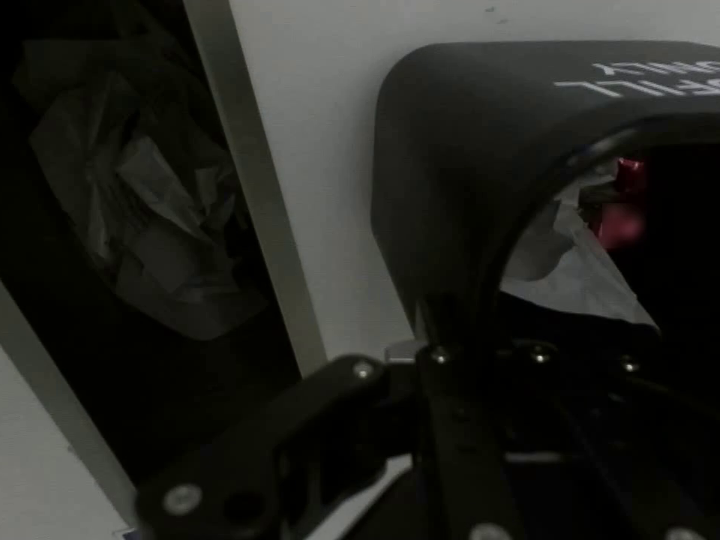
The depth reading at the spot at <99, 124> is 49.4 centimeters.
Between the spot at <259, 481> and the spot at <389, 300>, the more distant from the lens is the spot at <389, 300>.
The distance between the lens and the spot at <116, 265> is 54.8 centimeters.
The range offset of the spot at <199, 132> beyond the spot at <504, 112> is 37.8 centimeters.
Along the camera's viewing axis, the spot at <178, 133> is 52.8 centimeters out.
